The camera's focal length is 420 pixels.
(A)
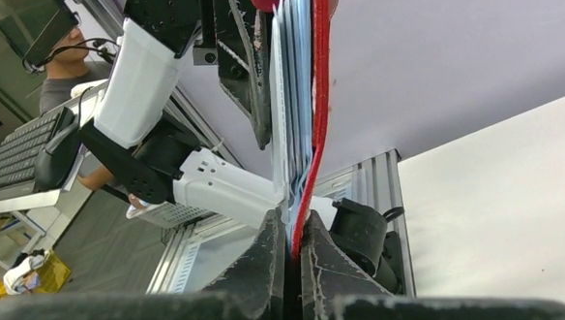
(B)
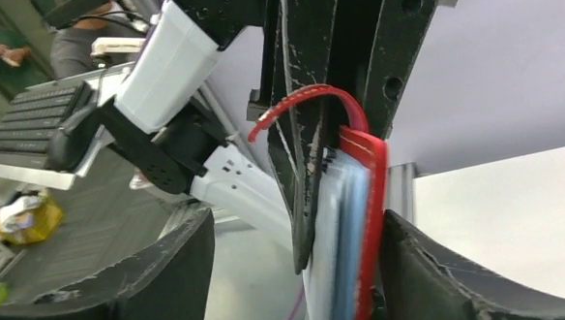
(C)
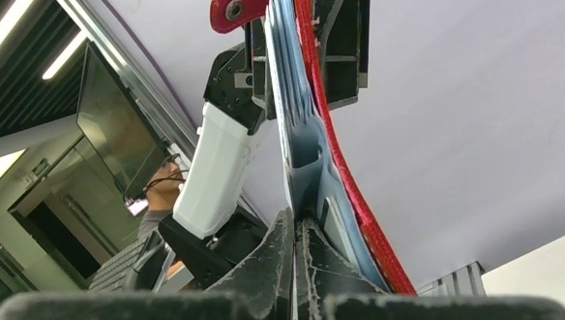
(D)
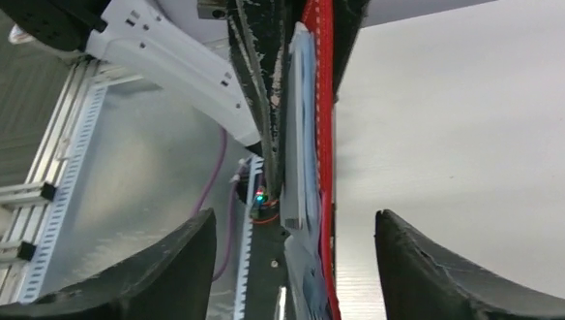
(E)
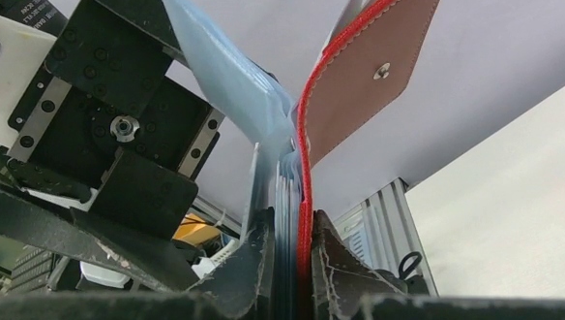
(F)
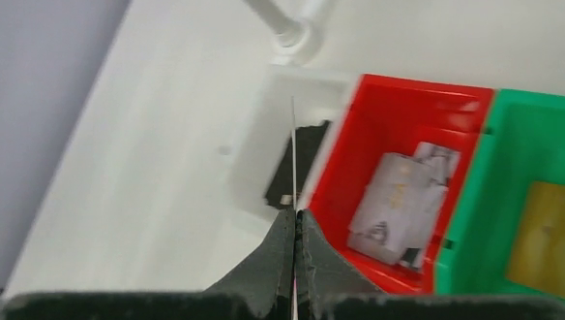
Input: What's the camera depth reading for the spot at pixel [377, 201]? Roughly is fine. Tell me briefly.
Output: 40 cm.
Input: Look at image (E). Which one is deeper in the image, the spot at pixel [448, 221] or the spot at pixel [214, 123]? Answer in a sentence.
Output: I think the spot at pixel [448, 221].
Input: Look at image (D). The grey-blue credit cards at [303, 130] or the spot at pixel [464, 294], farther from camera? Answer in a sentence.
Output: That would be the grey-blue credit cards at [303, 130].
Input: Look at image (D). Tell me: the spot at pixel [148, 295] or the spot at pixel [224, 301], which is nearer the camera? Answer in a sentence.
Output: It looks like the spot at pixel [148, 295] is nearer.
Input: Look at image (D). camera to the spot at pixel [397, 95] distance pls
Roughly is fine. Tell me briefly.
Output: Approximately 61 cm.
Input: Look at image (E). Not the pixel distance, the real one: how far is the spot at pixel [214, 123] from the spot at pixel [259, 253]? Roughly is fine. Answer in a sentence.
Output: My estimate is 16 cm.
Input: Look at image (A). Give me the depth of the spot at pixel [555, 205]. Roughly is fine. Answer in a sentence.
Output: The camera is 51 cm from the spot at pixel [555, 205].
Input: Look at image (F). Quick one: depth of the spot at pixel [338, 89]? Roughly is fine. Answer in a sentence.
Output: I'd estimate 42 cm.
